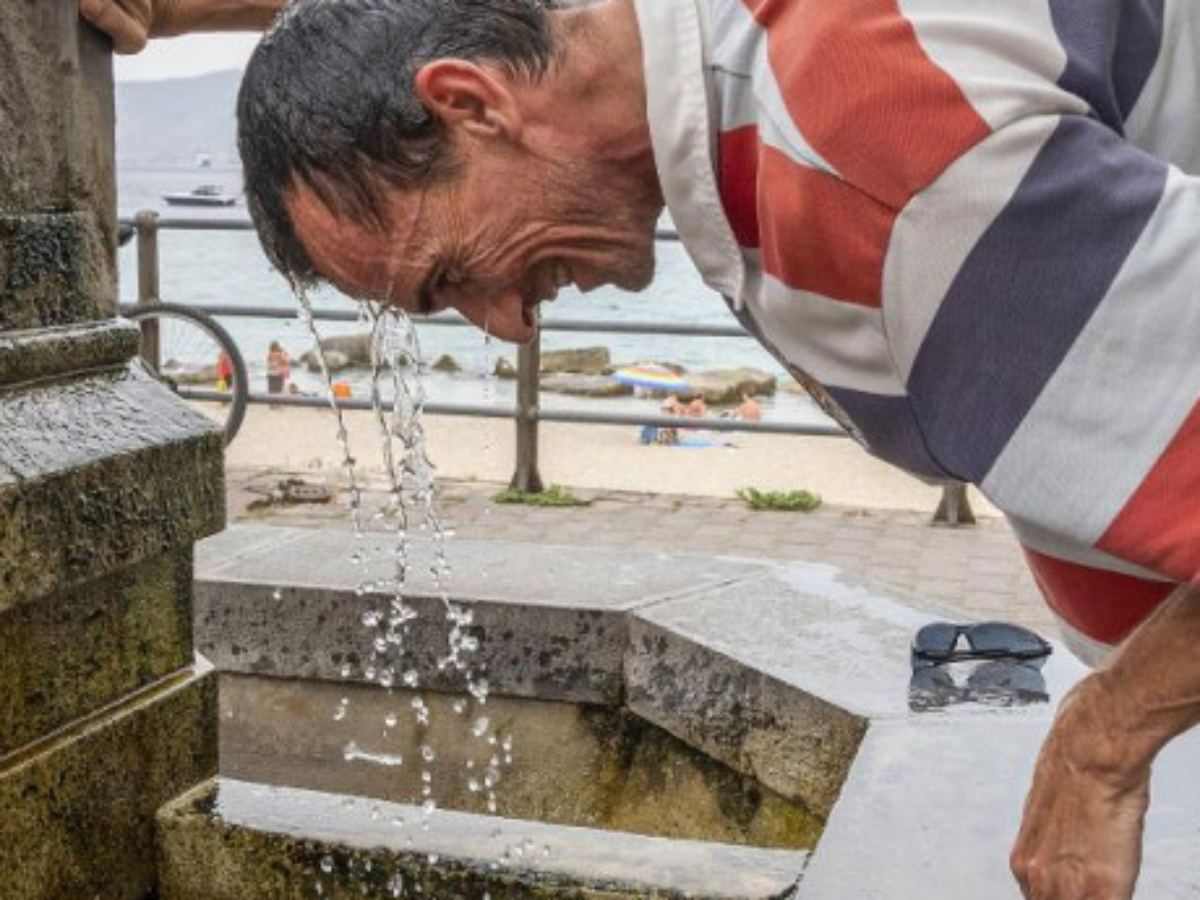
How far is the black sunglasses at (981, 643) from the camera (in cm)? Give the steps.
Edges: (911, 646), (1051, 646)
Real span ≈ 23.4 cm
Span in the image = 1051 − 911 = 140 px
Focal length ≈ 1590 px
Distance from the camera = focal length × real span / span in the image = 1590 × 23.4 / 140 = 265.8 cm
